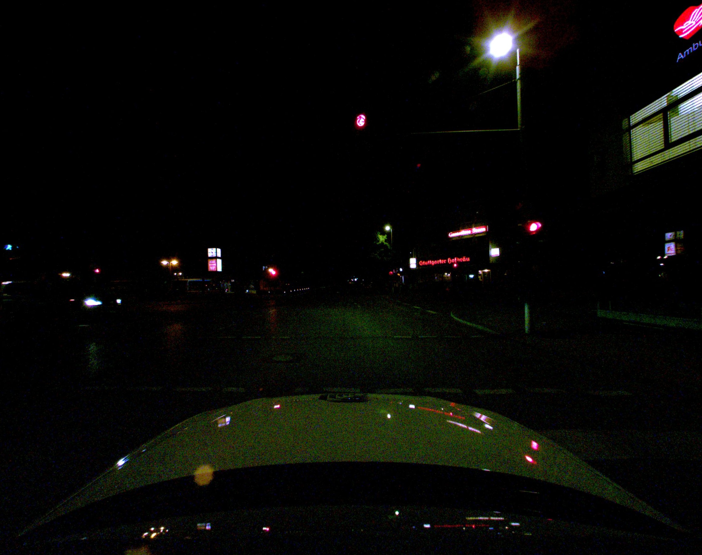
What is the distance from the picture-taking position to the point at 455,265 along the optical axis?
30.9 meters

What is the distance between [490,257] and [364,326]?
2759cm

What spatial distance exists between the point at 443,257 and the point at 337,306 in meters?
22.4

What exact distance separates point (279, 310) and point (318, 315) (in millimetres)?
3608

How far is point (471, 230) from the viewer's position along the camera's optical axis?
34.8 metres

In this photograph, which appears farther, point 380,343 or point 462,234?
point 462,234

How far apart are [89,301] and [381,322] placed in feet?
43.5

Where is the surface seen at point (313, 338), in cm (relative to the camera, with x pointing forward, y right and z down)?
(800, -99, 162)

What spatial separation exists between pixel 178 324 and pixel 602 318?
50.0 ft

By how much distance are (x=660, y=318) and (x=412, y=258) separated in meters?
33.8

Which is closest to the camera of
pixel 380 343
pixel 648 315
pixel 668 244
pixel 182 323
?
pixel 380 343

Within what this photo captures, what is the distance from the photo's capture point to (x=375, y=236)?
38254mm

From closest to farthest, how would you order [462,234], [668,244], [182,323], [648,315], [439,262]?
[648,315] → [182,323] → [668,244] → [462,234] → [439,262]

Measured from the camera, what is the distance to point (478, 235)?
34502mm

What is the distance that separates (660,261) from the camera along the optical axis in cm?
1409

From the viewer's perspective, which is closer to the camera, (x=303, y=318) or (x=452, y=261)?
(x=303, y=318)

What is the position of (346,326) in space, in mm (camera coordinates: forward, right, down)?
(10206, -151, 1637)

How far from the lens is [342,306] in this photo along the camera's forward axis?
1942 centimetres

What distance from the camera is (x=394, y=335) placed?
27.8 feet

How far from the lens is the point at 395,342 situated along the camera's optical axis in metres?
7.43

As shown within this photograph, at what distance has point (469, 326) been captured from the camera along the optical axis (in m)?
10.2

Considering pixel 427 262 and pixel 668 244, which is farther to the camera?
pixel 427 262

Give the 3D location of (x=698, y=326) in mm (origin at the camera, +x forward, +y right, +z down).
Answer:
(7720, 8572, 1193)
